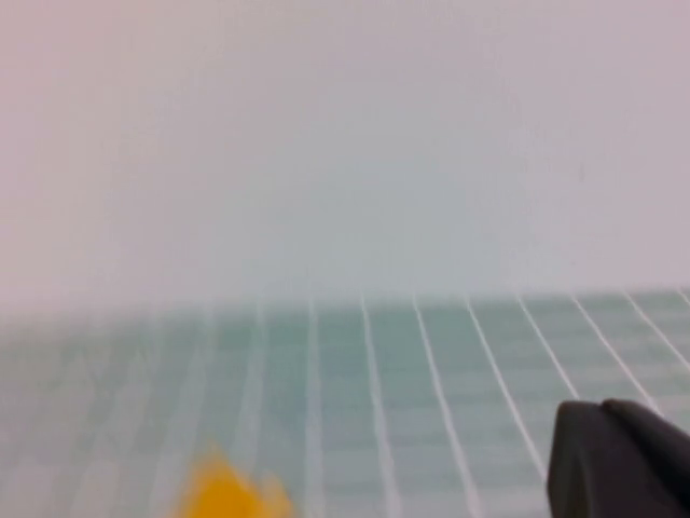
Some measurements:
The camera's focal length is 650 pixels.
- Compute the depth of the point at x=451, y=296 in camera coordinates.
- Approx. 62.0 cm
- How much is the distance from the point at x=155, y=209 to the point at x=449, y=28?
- Approx. 29.8 cm
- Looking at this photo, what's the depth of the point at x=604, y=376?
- Approx. 49.7 cm
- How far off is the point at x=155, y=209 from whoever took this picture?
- Approx. 59.5 cm
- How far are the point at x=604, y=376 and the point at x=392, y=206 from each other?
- Approx. 22.8 cm
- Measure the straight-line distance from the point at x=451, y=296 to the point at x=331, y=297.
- Approx. 11.4 cm
